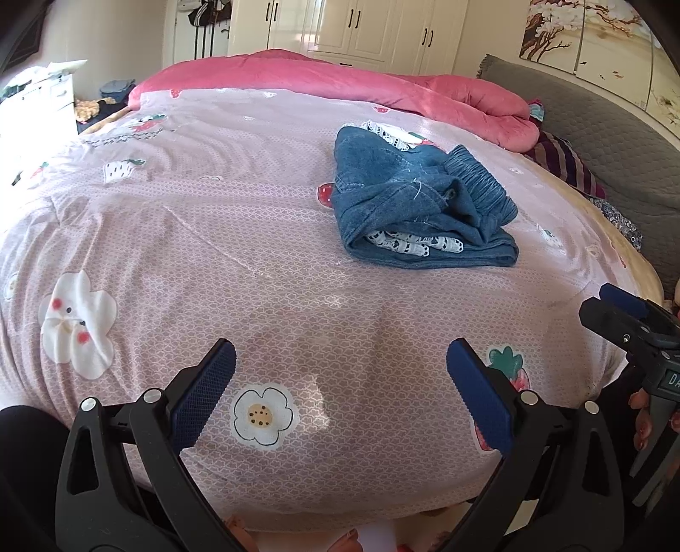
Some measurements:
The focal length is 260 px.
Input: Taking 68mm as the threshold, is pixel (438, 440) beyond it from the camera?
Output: yes
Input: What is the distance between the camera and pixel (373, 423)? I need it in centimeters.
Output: about 11.8cm
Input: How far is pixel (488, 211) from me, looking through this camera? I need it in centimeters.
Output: about 20.2cm
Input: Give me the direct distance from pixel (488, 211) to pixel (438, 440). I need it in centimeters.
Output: about 18.8cm
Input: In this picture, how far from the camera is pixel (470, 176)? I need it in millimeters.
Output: about 199mm
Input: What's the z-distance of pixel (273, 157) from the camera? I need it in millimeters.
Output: about 305mm
